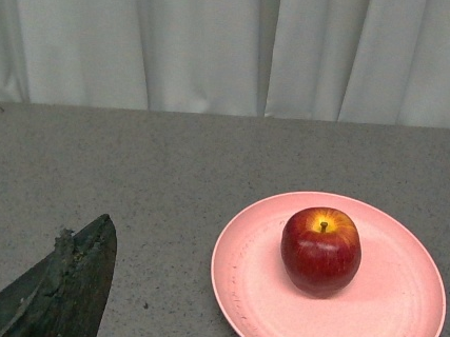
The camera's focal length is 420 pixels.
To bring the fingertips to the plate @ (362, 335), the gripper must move 9.4 centimeters right, 27.1 centimeters down and 16.9 centimeters forward.
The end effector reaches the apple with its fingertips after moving 5.6 centimeters right, 19.3 centimeters down and 21.7 centimeters forward.
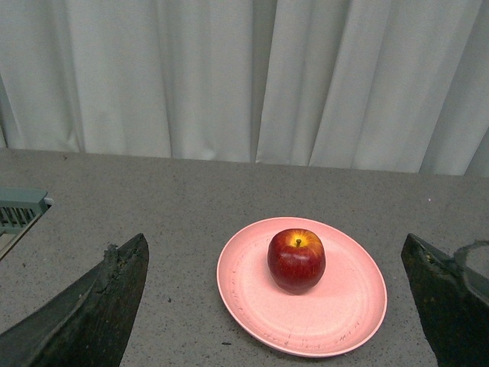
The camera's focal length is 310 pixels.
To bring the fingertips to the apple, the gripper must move 5.5 centimeters right, 19.5 centimeters down and 20.6 centimeters forward.
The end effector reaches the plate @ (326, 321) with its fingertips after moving 9.4 centimeters right, 27.0 centimeters down and 16.8 centimeters forward.
